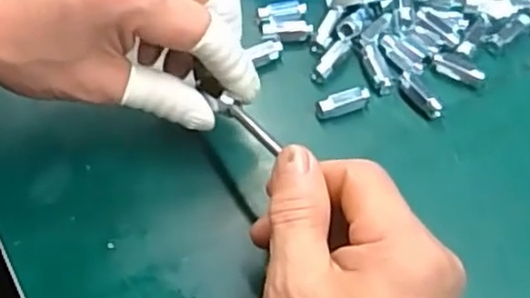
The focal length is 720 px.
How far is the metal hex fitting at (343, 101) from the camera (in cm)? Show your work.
Edges: (316, 111), (370, 95)
Real size ≈ 3.0 cm
Size in the image = √((370 − 316)² + (111 − 95)²) = 56 px
Distance from the camera = focal length × real size / size in the image = 720 × 3.0 / 56 = 38.6 cm
